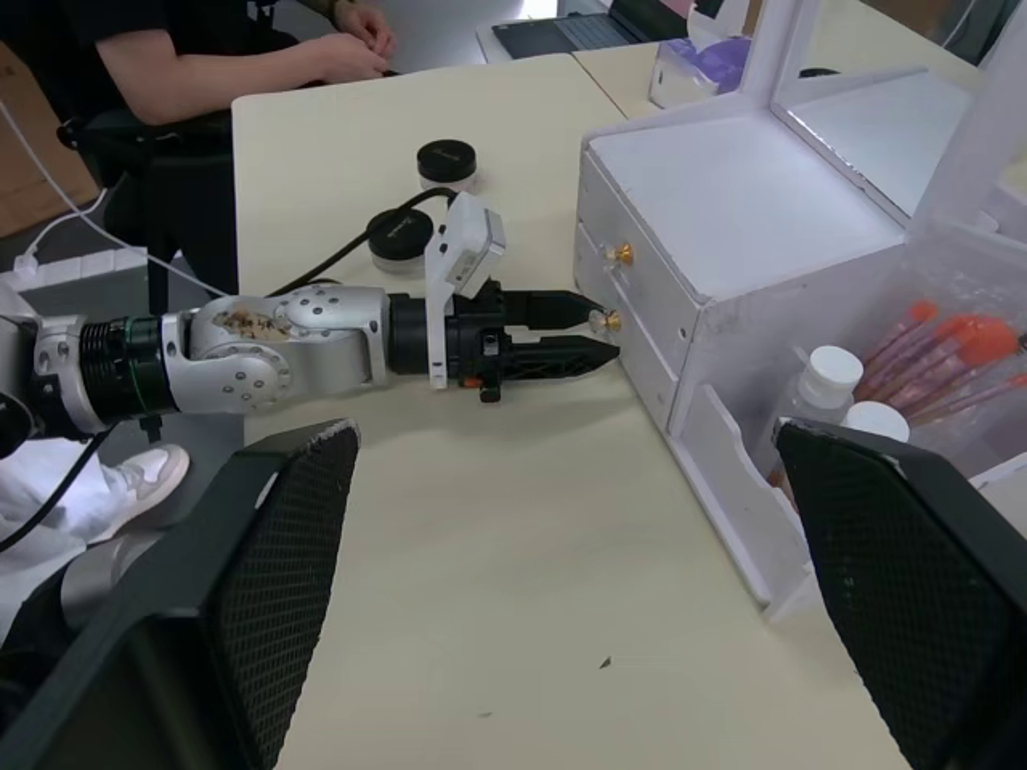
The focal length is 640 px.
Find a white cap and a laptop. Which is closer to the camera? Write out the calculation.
White cap: pixel (872, 417), depth ≈ 24.6 cm
Laptop: pixel (580, 31), depth ≈ 118.5 cm
Depths: 24.6 < 118.5
Closer: white cap
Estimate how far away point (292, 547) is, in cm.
7.4
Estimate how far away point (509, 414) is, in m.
0.39
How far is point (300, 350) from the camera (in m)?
0.34
